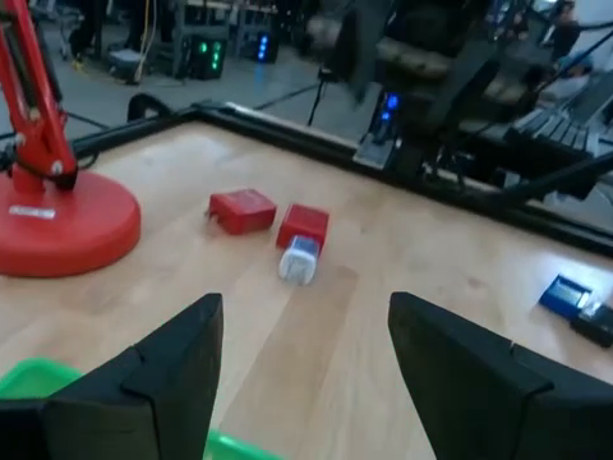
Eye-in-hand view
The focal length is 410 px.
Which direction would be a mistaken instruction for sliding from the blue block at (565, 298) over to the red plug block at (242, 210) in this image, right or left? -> right
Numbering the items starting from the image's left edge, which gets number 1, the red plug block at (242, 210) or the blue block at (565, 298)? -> the red plug block
